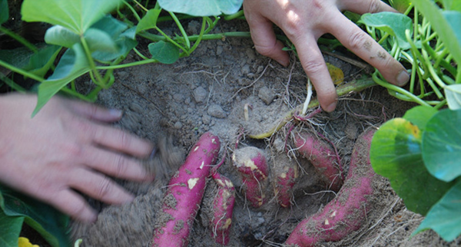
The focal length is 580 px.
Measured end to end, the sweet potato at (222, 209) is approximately 7.3 cm.
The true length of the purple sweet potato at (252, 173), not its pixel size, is 6.5 cm.
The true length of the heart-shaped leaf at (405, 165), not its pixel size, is 8.2 cm.
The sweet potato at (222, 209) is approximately 2.1 cm in width.
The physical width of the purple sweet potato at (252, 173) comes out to 2.9 cm.
